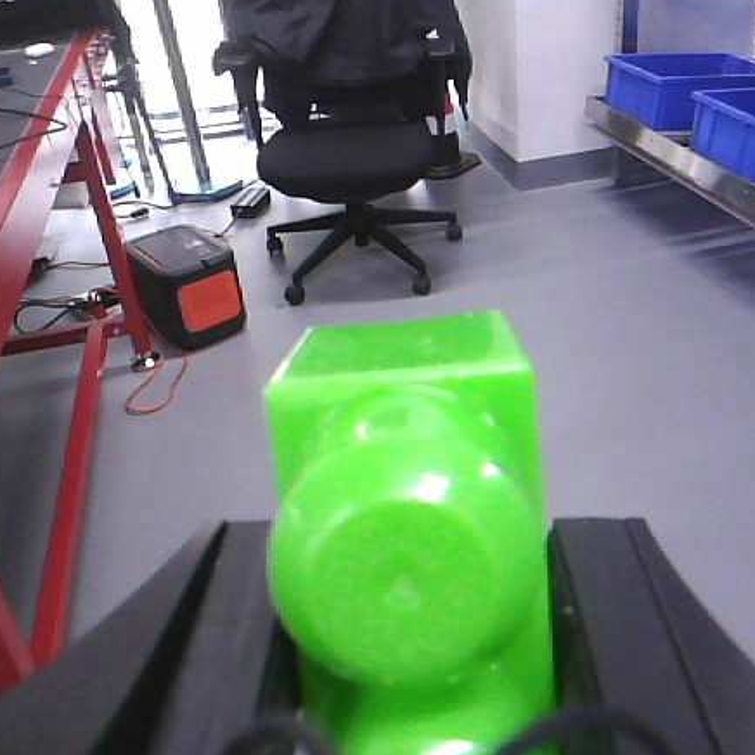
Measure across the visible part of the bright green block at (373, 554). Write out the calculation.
Real span ≈ 2.9 cm
Endpoints: (268, 561), (546, 544)
Span in the image = √((546 - 268)² + (561 - 544)²) = 279 px
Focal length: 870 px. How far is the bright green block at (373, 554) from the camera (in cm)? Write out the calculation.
Distance from the camera = focal length × real span / span in the image = 870 × 2.9 / 279 = 9.0 cm
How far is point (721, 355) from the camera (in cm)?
216.4
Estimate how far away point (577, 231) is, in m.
2.827
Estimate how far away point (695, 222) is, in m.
2.810
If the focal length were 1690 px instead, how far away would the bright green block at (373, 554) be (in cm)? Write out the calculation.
Distance from the camera = focal length × real span / span in the image = 1690 × 2.9 / 279 = 17.6 cm
